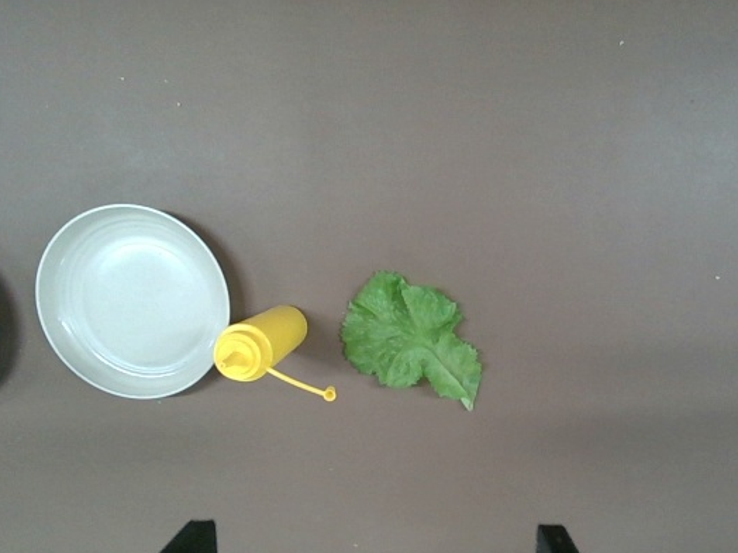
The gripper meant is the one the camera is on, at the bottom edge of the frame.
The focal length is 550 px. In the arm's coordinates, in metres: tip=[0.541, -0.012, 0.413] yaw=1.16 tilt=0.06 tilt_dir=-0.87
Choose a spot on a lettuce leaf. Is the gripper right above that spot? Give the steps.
Lettuce leaf: pixel (400, 339)
Spot straight below the gripper: (413, 331)
Offset right in the picture ≈ -0.013 m
Offset up in the picture ≈ -0.009 m
Picture right, in the arm's axes = (cos(yaw), sin(yaw)) = (cos(1.16), sin(1.16)) = (0.399, 0.917)
Picture up, in the arm's axes = (-sin(yaw), cos(yaw)) = (-0.917, 0.399)
Move = offset right × picture right + offset up × picture up = -0.013 × (0.399, 0.917) + (-0.009) × (-0.917, 0.399) = (0.003, -0.016) m
Target = tip + move = (0.541, -0.012) + (0.003, -0.016) = (0.544, -0.028) m
Length of the move = √(0.003² + (-0.016)²) = 0.016 m
Lined up (within 0.02 m)? 0.016 < 0.02, so yes
